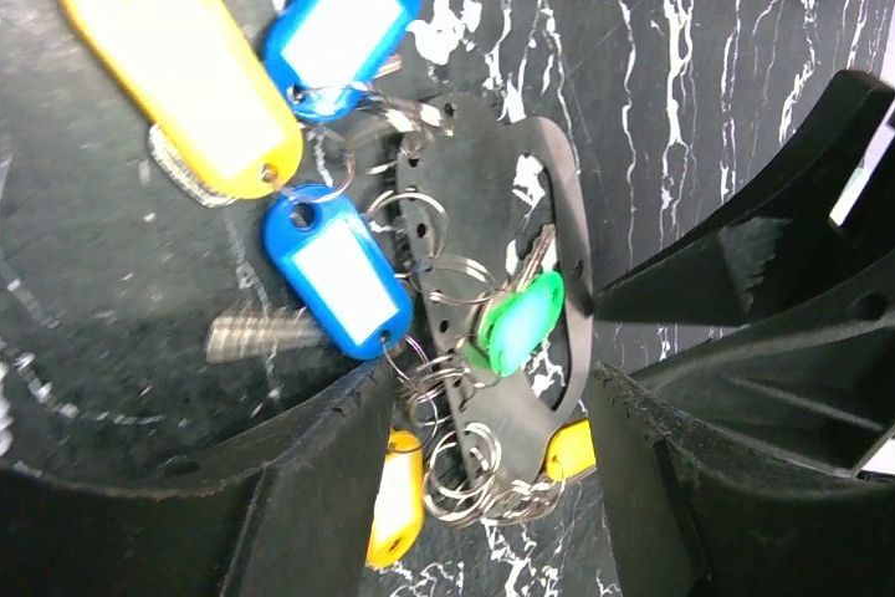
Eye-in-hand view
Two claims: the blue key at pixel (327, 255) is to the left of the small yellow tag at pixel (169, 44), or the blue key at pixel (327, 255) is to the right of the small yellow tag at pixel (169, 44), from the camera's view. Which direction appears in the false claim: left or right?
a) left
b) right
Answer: a
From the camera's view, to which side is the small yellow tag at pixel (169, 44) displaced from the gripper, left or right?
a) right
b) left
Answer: b
